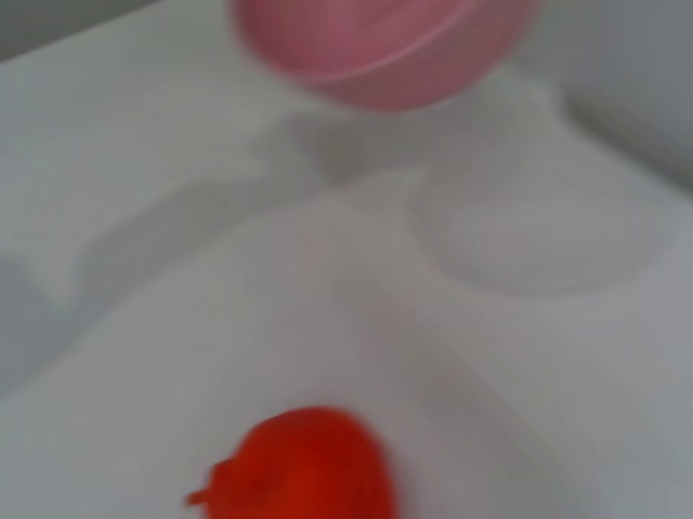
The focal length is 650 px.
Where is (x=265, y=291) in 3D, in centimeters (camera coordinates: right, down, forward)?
(-5.3, 1.8, 39.5)

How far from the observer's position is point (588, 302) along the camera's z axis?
369 mm

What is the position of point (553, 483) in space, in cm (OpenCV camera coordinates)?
(9.2, 10.3, 30.5)

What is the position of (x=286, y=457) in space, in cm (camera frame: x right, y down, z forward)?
(-3.3, 9.5, 31.8)

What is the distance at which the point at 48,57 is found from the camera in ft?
2.060

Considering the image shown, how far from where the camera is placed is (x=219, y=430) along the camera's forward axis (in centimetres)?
33.9

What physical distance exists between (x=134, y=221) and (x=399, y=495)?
261 millimetres

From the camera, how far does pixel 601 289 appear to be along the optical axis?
0.374m

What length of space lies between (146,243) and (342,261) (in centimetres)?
13.4

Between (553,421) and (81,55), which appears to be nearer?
(553,421)

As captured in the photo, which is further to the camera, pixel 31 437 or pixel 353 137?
pixel 353 137

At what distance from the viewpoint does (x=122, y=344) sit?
382 millimetres

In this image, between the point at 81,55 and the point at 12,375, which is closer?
the point at 12,375

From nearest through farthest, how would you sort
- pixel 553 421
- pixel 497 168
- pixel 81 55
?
pixel 553 421 → pixel 497 168 → pixel 81 55

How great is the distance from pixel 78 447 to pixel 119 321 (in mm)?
79

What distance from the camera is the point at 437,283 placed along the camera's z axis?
0.385 m

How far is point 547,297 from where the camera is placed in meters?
0.373

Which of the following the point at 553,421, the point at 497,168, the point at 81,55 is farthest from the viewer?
the point at 81,55

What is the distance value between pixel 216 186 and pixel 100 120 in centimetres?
14.8

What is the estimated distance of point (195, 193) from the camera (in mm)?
464

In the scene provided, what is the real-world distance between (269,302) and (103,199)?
0.551 ft

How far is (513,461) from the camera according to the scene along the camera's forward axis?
1.026 feet

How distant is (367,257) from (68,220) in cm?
21.7
